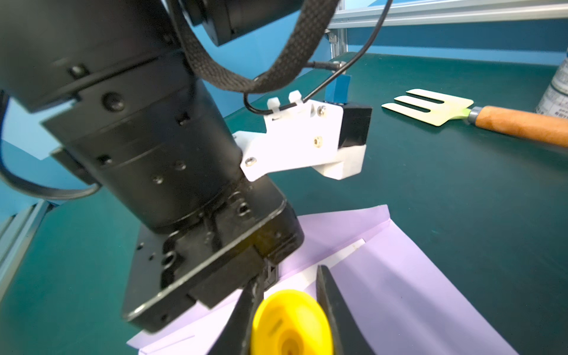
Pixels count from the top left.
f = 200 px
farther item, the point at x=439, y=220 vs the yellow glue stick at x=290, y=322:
the point at x=439, y=220
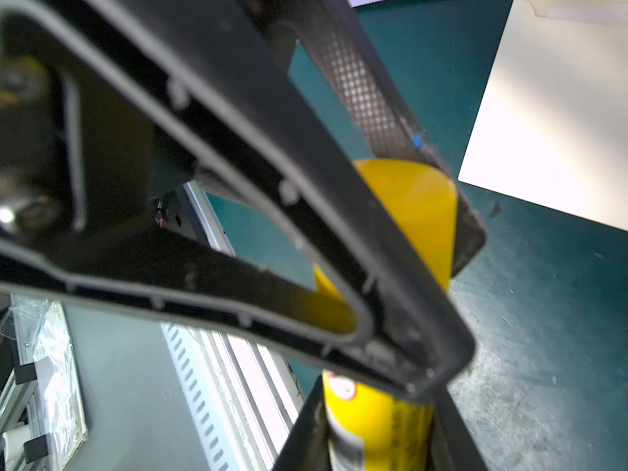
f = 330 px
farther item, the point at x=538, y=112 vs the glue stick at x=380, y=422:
the point at x=538, y=112
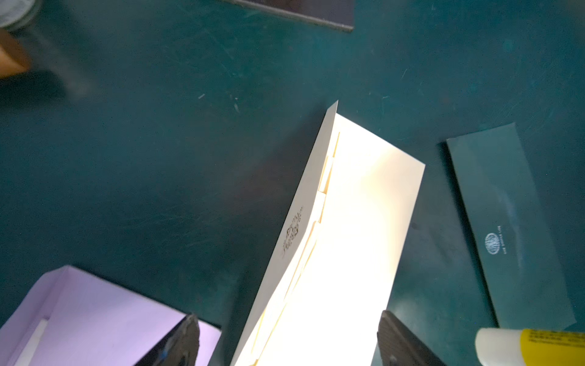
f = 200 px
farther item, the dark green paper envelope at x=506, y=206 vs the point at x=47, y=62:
the dark green paper envelope at x=506, y=206
